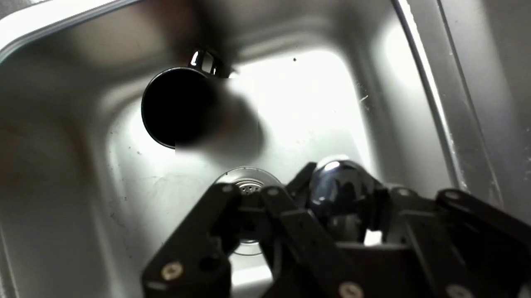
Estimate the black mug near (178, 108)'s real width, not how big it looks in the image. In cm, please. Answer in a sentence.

In reality, the black mug near (178, 108) is 9.2 cm wide.

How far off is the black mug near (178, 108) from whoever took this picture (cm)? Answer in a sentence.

The camera is separated from the black mug near (178, 108) by 32.5 cm.

